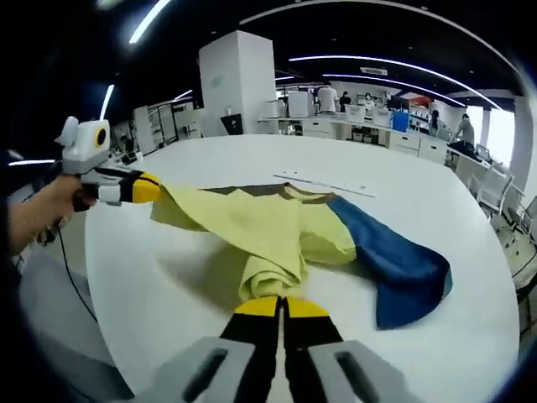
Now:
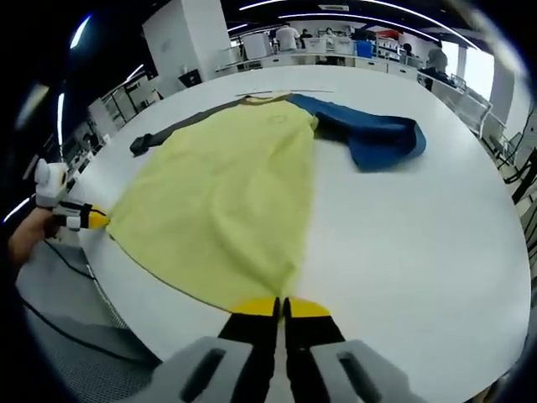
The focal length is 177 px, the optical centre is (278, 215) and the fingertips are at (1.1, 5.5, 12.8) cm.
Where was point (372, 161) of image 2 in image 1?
[395, 315]
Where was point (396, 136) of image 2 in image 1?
[426, 284]
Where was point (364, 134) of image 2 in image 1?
[396, 283]
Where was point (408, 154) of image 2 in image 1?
[431, 308]
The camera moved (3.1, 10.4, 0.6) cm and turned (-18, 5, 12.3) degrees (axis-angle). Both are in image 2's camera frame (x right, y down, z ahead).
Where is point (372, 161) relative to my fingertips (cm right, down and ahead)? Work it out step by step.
Match in image 1: (395, 315)
Lens distortion: too large to triangulate
Depth by eye ≈ 18.3 cm
Right of the camera ≈ 11.2 cm
Down from the camera ≈ -6.4 cm
From the fingertips = (right, down, depth) − fingertips = (11.2, -6.4, 18.3) − (1.1, 5.5, 12.8) = (10.1, -11.9, 5.5) cm
Between the fingers? no
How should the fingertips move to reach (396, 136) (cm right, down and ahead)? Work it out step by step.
Match in image 1: (426, 284)
Lens distortion: too large to triangulate
Depth by eye ≈ 19.1 cm
Right of the camera ≈ 16.7 cm
Down from the camera ≈ -11.1 cm
From the fingertips = (right, down, depth) − fingertips = (16.7, -11.1, 19.1) − (1.1, 5.5, 12.8) = (15.6, -16.6, 6.3) cm
Between the fingers? no
